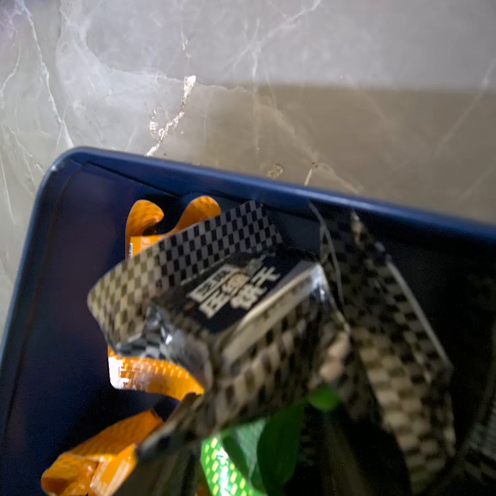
Operator: Is the black chequered packet @ (215,308) found on the right side of the jaws from the camera's view?
Robot: no
Operator: What up/down adjustment of the end effector, in its own frame, centers it on the black chequered packet @ (215,308)?
Robot: 45 millimetres up
